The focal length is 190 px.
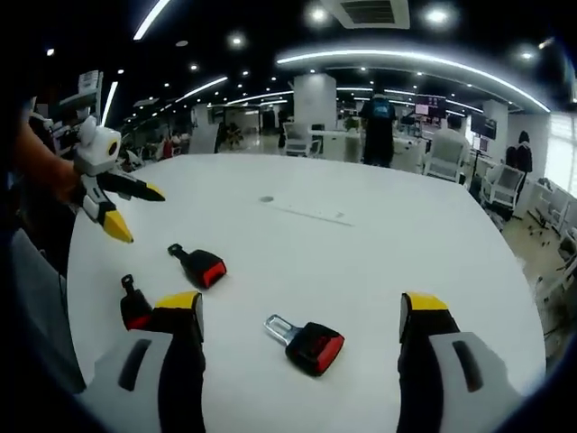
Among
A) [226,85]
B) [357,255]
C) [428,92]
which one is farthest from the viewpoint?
[226,85]

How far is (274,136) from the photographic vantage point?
499.1cm

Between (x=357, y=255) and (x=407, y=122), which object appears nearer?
(x=357, y=255)

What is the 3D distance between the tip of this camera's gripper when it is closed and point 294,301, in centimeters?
12.2

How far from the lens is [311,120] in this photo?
4.77m

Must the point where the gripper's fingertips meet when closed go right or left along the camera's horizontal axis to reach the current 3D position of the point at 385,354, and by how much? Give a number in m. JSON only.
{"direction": "right", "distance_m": 0.096}

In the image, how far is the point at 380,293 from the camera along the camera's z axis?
0.766 ft

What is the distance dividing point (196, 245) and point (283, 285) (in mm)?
204

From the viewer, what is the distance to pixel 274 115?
5.08 metres

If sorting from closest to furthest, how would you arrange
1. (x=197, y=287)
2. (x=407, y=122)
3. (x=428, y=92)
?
(x=197, y=287)
(x=407, y=122)
(x=428, y=92)

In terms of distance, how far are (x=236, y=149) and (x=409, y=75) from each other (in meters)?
5.29

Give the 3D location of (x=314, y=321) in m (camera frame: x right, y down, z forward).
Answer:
(0.024, 0.130, 0.205)

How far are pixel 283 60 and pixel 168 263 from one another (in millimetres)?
5186

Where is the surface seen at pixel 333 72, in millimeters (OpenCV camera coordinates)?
(1052, -3866, 4097)

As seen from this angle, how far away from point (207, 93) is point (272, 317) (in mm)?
6820

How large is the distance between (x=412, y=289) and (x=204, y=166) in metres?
1.20

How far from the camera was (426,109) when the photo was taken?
7.339 feet

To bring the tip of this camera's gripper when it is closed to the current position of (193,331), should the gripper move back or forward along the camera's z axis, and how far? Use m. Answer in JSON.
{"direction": "back", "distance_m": 0.073}

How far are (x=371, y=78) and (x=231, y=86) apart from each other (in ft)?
13.87

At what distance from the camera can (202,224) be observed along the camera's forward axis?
427mm

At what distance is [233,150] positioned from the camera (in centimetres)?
520.5

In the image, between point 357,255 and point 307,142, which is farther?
point 307,142

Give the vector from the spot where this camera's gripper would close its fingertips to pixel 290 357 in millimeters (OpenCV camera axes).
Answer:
(-8, 81, 25)

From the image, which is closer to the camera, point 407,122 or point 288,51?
point 407,122

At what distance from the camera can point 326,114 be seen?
4.68m

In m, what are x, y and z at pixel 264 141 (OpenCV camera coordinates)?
(-0.838, -2.047, 5.042)

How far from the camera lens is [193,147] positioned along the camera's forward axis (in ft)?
5.43
